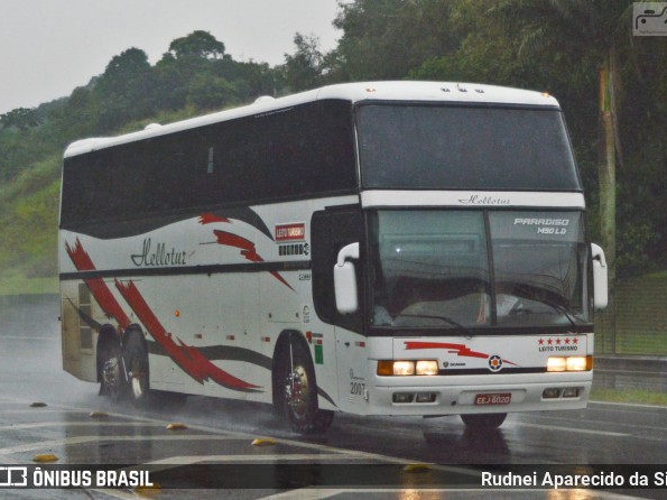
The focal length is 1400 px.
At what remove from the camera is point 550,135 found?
1502cm

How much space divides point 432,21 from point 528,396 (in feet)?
216

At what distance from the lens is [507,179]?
14.5 m

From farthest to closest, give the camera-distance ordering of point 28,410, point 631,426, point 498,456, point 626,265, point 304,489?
1. point 626,265
2. point 28,410
3. point 631,426
4. point 498,456
5. point 304,489

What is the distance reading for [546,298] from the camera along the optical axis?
46.5 ft

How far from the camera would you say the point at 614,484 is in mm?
11127

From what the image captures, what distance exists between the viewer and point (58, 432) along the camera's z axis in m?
16.2

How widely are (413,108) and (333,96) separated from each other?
2.99 feet

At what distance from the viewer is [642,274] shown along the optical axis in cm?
4887

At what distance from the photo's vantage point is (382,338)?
13.7m

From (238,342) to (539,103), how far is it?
490 cm

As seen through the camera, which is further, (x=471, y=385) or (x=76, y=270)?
(x=76, y=270)

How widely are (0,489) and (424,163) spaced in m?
5.41

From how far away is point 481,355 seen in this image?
1384 centimetres

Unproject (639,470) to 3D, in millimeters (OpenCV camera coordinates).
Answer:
(2619, 1885, 11992)

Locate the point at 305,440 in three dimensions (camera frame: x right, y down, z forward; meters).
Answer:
(-0.30, 2.05, 15.12)

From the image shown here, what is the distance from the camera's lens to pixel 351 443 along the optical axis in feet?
48.5

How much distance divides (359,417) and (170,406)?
143 inches

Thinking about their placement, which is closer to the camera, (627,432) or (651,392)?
(627,432)

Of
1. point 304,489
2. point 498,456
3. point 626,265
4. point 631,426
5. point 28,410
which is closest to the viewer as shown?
point 304,489

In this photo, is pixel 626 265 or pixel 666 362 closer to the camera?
pixel 666 362

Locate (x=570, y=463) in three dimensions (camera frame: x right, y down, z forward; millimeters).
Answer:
(2122, 1915, 12573)

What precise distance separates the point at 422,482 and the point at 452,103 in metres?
4.87
